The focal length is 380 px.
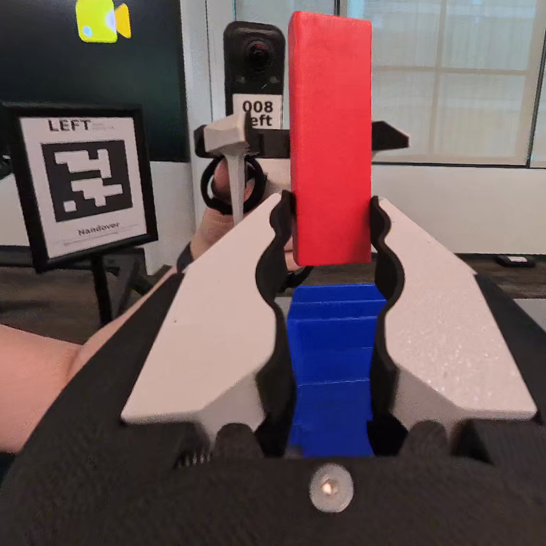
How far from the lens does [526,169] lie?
99.56 inches

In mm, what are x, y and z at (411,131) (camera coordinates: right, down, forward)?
(1076, -1105, 2622)

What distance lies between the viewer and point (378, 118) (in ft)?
8.618

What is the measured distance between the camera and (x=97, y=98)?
4.444 ft

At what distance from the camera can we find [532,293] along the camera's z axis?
2.250 m

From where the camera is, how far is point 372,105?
259.2 centimetres

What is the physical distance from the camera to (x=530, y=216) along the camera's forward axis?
2653mm

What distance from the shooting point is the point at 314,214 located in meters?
0.137

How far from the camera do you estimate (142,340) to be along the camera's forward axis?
0.276ft

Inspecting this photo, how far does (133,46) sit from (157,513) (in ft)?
4.985

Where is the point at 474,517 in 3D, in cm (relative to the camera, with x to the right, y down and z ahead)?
(2.6, 3.0, 4.8)

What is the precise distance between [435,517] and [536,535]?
0.040ft

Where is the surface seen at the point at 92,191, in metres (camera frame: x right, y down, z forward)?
(-0.353, -0.178, 0.823)

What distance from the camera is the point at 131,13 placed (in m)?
1.231
